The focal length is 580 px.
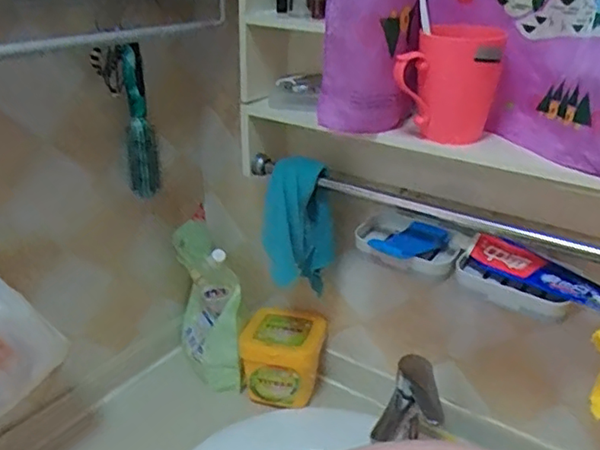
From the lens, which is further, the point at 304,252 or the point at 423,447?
the point at 304,252

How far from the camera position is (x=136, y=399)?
926mm

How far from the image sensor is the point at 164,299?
3.203 feet

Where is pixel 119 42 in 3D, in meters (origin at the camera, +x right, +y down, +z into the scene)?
(-0.204, -0.208, 0.655)

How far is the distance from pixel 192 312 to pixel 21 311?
1.165 feet

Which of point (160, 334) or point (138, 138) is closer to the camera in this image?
point (138, 138)

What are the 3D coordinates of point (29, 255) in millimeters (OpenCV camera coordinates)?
(-348, 40, 742)

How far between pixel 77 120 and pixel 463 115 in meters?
0.495

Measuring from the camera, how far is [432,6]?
60.5 centimetres

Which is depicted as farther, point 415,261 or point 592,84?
point 415,261

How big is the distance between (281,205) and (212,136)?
23.1cm

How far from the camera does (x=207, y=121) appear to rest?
864 mm

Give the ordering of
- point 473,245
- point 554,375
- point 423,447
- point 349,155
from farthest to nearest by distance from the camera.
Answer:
point 349,155 > point 554,375 > point 473,245 > point 423,447

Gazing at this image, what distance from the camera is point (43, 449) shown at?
82.4 cm

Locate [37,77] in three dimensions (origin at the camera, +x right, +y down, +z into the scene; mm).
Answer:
(-286, -161, 630)

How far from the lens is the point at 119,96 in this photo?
717mm

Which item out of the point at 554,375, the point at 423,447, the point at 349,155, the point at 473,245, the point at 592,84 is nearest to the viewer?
the point at 592,84

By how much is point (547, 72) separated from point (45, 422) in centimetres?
78.3

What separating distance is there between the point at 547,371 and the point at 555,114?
35.2 centimetres

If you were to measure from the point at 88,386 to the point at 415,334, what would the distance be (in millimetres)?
498

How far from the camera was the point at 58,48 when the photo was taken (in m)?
0.614

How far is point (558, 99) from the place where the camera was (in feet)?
1.874

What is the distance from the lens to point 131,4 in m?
0.714
